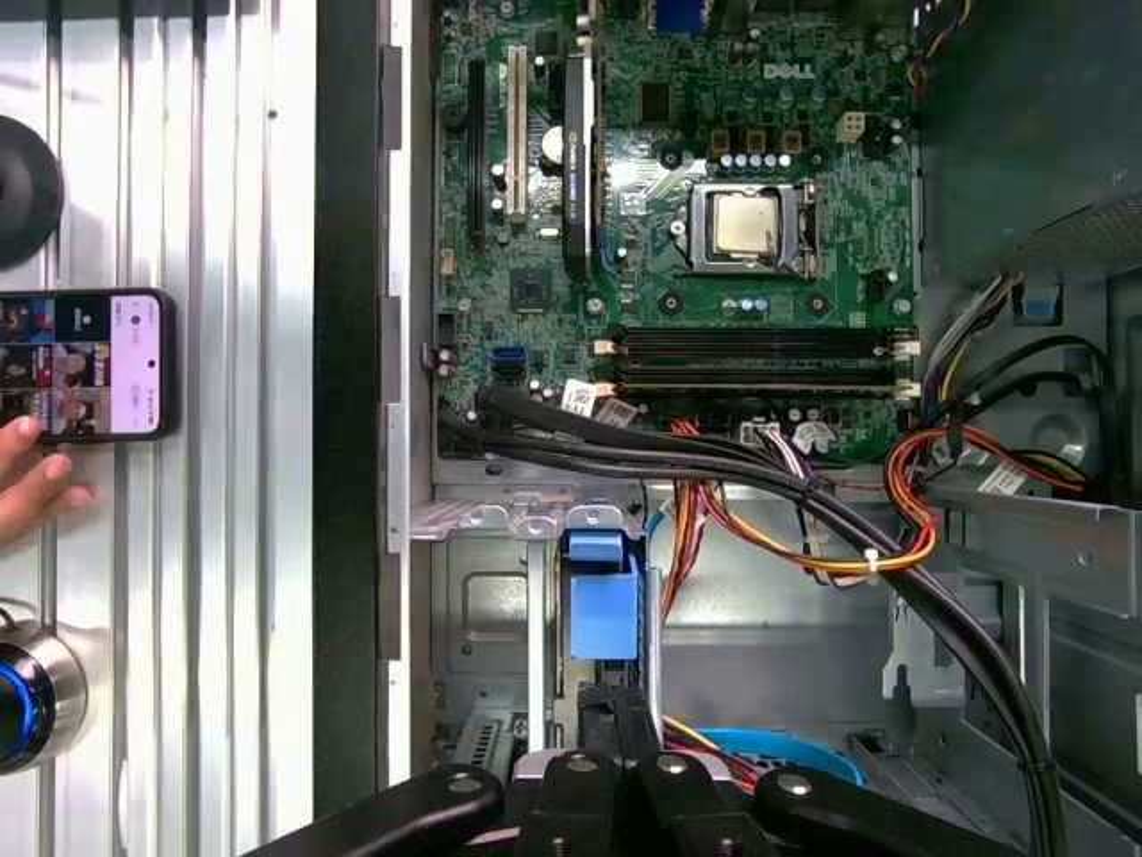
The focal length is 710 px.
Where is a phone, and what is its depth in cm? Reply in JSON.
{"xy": [84, 356], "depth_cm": 36.6}
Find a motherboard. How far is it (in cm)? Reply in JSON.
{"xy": [675, 186], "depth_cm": 36.1}
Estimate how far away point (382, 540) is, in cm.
20.7
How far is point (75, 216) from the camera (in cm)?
38.0
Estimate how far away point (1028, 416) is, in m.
0.369
